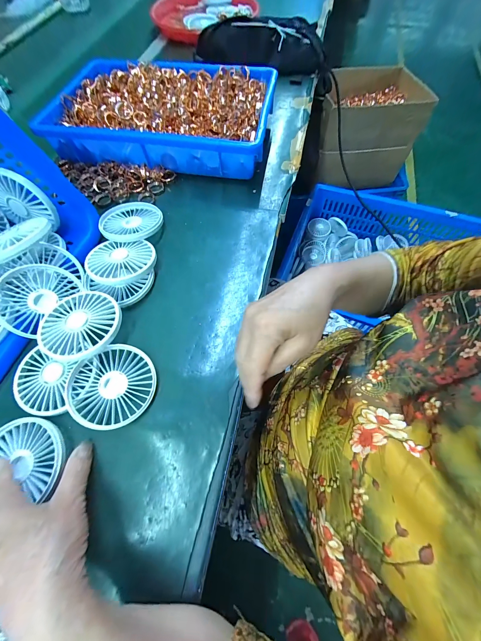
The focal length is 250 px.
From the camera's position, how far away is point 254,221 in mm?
378

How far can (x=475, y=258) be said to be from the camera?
0.234 m

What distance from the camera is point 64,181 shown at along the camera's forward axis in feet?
1.052

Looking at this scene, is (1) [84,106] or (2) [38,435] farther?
(1) [84,106]

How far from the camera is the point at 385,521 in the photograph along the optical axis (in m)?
0.145

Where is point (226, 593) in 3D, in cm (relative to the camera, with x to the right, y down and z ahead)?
(-4.0, 78.8, 72.6)

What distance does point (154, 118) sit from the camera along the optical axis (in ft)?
1.312

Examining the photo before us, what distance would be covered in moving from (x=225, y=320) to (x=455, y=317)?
22.3cm

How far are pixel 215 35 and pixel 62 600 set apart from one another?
0.903m

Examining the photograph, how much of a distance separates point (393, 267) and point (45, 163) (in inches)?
17.22

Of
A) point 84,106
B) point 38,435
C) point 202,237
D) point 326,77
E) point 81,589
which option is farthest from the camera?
point 326,77

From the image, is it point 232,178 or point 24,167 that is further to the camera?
point 232,178

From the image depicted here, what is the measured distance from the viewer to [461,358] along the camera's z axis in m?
0.186

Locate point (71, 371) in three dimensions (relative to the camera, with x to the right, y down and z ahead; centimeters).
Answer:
(-18.7, 5.6, 27.8)

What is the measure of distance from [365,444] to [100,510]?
0.814 ft

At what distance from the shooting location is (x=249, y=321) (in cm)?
22.0

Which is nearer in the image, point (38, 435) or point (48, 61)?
point (38, 435)

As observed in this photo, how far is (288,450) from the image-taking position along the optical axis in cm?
29.7

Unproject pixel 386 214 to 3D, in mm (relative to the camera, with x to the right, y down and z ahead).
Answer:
(512, -370, 879)

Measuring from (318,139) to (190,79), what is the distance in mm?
552

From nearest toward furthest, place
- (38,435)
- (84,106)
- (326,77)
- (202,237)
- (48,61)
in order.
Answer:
(38,435)
(202,237)
(84,106)
(326,77)
(48,61)

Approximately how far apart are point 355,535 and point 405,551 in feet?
0.108

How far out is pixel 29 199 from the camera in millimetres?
318
